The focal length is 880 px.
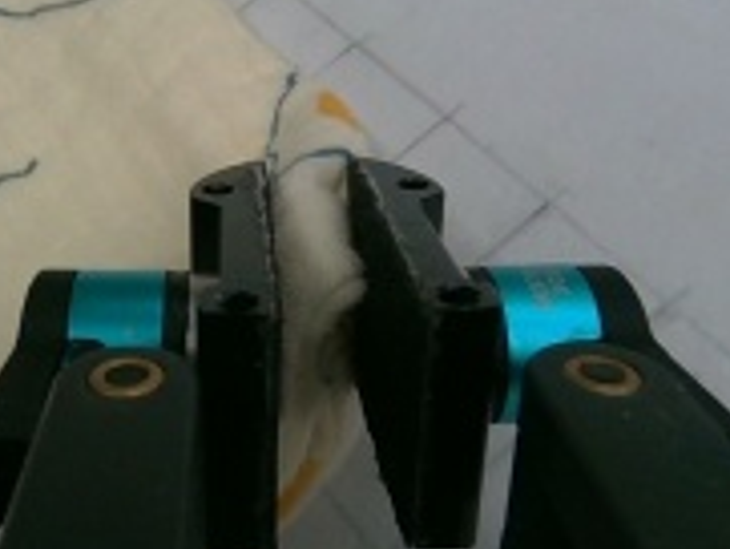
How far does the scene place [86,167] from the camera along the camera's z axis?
105mm

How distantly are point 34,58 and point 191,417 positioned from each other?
7.3 cm

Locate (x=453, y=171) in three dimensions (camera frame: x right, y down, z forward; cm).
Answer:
(1.2, -1.5, 12.6)

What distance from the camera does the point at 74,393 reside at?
6.5 cm

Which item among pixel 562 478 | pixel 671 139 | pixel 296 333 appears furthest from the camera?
pixel 671 139

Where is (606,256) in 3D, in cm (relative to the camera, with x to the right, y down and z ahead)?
(3.0, -0.3, 11.9)

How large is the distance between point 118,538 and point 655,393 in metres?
0.041

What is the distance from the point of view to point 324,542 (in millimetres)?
108

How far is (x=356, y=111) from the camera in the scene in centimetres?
13.1

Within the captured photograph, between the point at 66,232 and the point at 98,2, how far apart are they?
1.36 inches

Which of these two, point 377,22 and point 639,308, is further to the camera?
point 377,22

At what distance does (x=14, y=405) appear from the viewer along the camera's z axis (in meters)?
0.071

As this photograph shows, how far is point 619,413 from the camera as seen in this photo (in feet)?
0.223

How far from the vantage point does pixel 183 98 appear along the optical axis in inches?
4.09

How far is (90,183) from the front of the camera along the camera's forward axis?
10.4 cm

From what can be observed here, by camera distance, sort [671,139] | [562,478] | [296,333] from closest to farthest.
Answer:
1. [562,478]
2. [296,333]
3. [671,139]

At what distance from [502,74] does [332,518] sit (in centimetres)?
6.8

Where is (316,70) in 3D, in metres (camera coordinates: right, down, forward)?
(-0.008, -0.032, 0.135)

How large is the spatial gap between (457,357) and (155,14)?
6.5 centimetres

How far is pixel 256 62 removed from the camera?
0.353 ft

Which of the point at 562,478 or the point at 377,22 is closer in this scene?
the point at 562,478

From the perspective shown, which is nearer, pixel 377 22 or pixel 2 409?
pixel 2 409

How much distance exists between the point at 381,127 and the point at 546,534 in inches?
2.87
